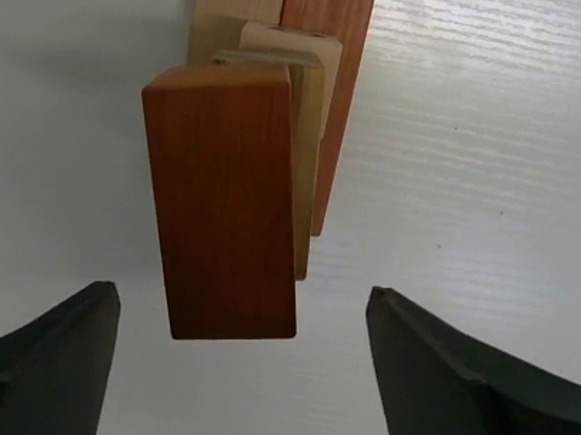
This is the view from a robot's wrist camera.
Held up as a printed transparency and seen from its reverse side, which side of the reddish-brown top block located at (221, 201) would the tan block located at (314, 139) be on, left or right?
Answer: Left
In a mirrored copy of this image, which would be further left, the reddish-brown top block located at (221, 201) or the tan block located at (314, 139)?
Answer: The tan block
